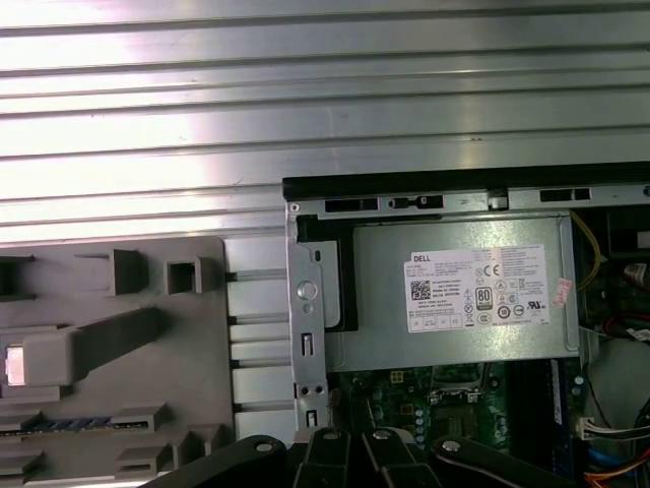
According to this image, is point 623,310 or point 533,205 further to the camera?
point 623,310

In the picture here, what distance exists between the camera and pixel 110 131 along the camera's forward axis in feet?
1.227

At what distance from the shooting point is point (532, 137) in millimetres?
380

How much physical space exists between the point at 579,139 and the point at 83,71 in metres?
0.475

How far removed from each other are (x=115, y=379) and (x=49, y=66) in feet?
0.979

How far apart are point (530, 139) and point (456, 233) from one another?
0.748 ft

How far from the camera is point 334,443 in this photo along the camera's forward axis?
0.341 feet

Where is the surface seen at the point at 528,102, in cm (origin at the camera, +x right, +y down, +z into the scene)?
(19.6, -14.1, 38.1)

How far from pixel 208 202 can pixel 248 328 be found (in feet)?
0.400

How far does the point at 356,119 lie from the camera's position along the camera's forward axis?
0.378 m

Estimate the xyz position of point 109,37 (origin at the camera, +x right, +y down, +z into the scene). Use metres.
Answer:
(-0.203, -0.201, 0.376)

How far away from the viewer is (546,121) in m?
0.381

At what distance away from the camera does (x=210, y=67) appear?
0.377 metres

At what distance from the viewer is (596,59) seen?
0.382 m

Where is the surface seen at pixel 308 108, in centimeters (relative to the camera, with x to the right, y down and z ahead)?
(-1.4, -13.3, 37.7)

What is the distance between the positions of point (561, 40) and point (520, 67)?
48 millimetres

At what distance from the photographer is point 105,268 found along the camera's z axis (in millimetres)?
363

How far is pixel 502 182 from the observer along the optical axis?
8.08 inches

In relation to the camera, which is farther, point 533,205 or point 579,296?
point 579,296

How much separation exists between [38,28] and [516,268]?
0.460 metres

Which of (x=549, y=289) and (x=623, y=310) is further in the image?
(x=623, y=310)
